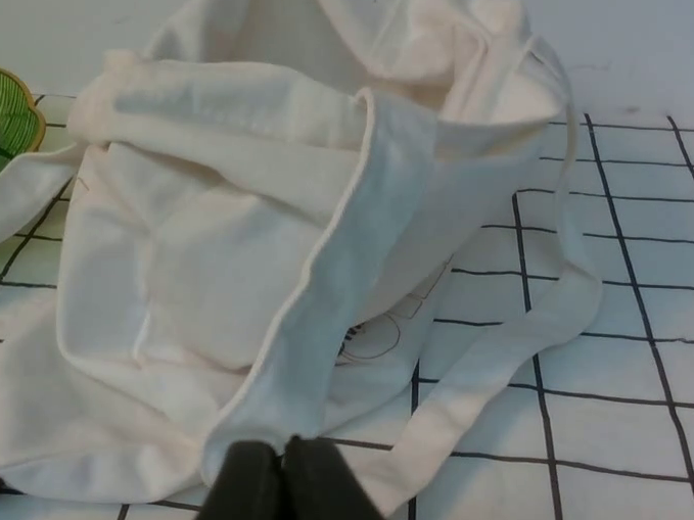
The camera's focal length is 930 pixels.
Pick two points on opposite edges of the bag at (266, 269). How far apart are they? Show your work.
Physical size ≈ 28.5 cm
Edge pixels: (38, 495), (525, 15)
Apparent size = √((525 - 38)² + (495 - 15)²) = 684 px
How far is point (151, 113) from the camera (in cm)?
32.3
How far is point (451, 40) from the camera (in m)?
0.433
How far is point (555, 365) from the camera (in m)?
0.371
